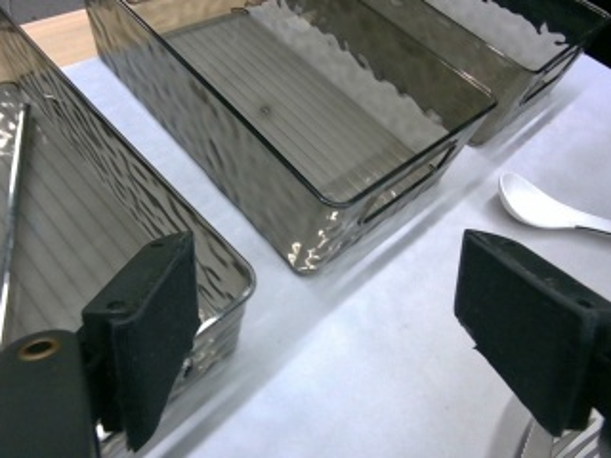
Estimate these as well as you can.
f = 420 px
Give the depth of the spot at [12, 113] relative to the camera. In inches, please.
11.0 inches.
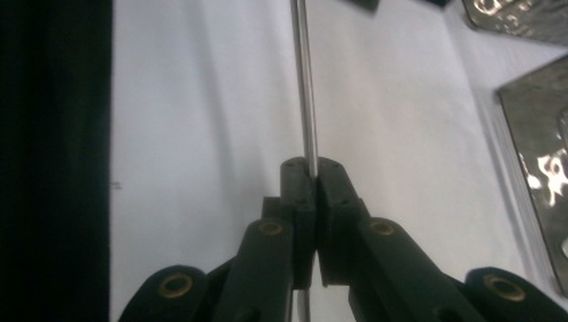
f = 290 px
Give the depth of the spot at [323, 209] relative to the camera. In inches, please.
3.1 inches.
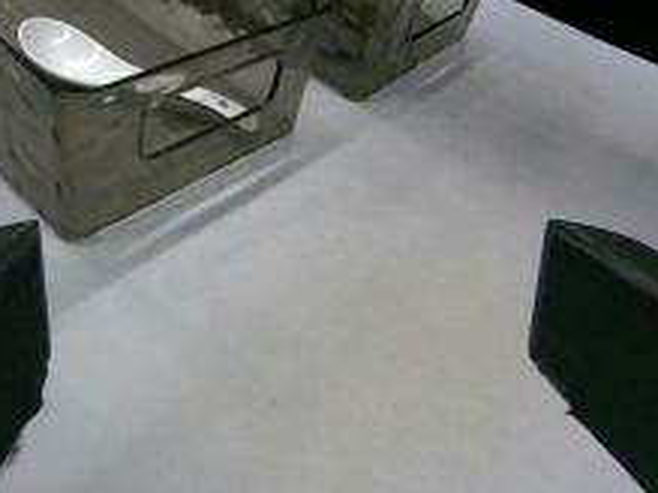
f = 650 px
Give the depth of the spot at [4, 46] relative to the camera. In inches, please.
8.8 inches.
